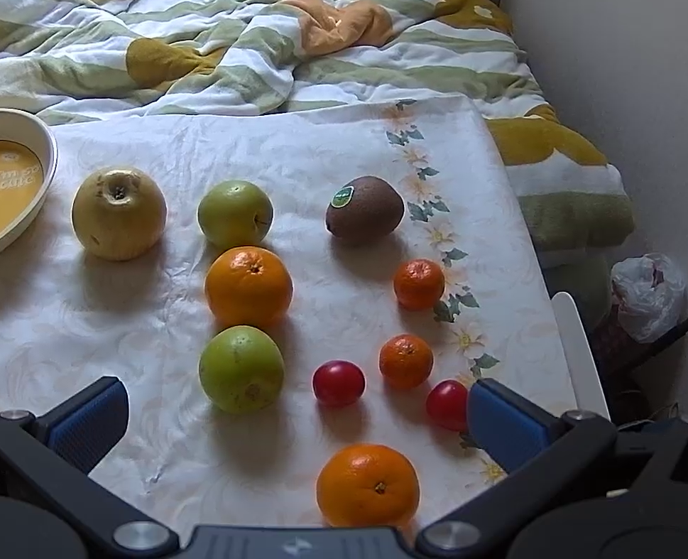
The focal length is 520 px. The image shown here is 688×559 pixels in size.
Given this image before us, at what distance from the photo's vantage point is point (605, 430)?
8.4cm

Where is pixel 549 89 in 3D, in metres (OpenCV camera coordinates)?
(0.495, -0.441, 1.135)

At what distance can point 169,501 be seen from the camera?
27.9 cm

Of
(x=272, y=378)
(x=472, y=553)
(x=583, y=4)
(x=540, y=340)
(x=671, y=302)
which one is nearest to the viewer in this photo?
(x=472, y=553)

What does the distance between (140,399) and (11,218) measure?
19.6 cm

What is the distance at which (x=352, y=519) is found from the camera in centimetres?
26.1

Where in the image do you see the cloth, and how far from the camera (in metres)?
(5,339), 0.316 metres

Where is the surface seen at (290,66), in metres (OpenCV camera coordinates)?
(-0.087, -0.362, 0.847)

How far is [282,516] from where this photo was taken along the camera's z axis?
0.285 meters

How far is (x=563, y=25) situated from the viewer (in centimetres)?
103.3

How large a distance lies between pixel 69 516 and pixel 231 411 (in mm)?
249

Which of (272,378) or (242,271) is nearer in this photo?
(272,378)

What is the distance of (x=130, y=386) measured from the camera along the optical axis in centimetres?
31.6

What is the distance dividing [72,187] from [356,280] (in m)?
0.252

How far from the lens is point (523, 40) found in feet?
4.003

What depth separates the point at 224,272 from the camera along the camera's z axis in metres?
0.330

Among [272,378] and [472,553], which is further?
[272,378]

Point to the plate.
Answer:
(33, 144)

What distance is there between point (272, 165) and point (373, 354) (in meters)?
0.192
